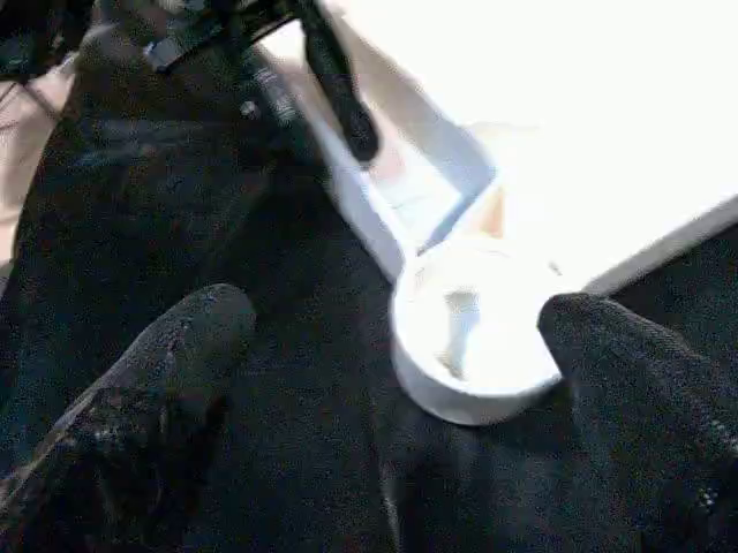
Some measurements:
the surface at column 137, row 106 vs the surface at column 397, row 389, which is further away
surface at column 137, row 106
closer one? the surface at column 203, row 111 / the surface at column 429, row 463
surface at column 429, row 463
What distance separates the surface at column 459, row 439 from the camera (metres)? Just the number.
0.172
Depth estimate for the surface at column 127, row 93, please. Use metres. Just the number.
0.275
In this picture, how far from the camera is the surface at column 135, row 45 (metres)? Just the number.
0.301
